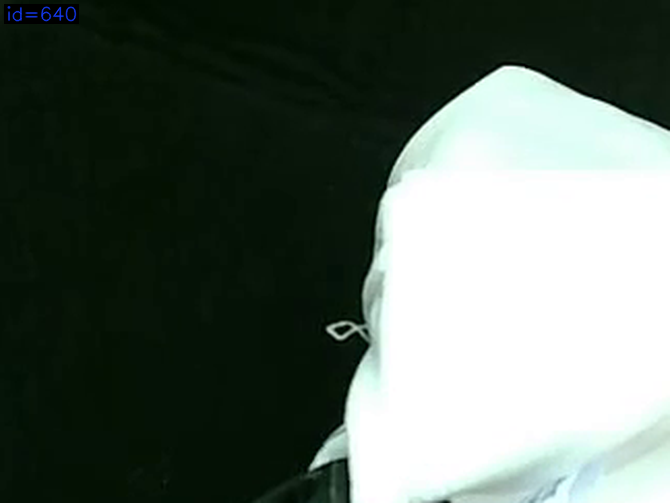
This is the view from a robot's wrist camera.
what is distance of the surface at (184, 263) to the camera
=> 29.3 centimetres.
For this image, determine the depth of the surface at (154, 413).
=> 29.1 centimetres.
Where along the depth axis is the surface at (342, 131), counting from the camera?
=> 28.0 centimetres.
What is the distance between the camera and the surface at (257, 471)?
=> 27.5 centimetres.
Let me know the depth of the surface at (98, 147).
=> 30.9 centimetres.
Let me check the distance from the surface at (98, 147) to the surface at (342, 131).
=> 8.2 centimetres.
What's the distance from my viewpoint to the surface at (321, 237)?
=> 27.8 centimetres.
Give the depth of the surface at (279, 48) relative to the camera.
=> 29.1 centimetres.
